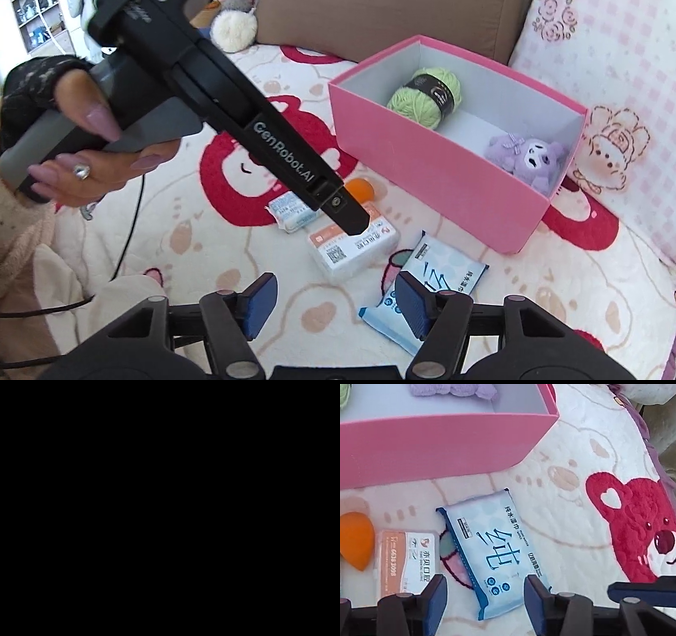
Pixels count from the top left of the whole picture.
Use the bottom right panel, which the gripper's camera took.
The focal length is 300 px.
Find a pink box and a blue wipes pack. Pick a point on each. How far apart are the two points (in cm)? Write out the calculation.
Pink box: pixel (400, 453), depth ~ 25.1 cm
Blue wipes pack: pixel (494, 553), depth ~ 28.9 cm
Difference across the image ~ 12.3 cm
Depth difference = 28.9 - 25.1 = 3.8 cm
Total distance = sqrt(difference across the image**2 + depth difference**2) = sqrt(12.3**2 + 3.8**2) = 12.9 cm
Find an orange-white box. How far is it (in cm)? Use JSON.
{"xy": [406, 561], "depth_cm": 25.1}
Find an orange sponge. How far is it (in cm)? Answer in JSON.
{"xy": [352, 541], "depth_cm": 24.7}
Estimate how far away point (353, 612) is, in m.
0.091
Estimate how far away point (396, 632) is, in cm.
7.6
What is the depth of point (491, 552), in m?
0.288
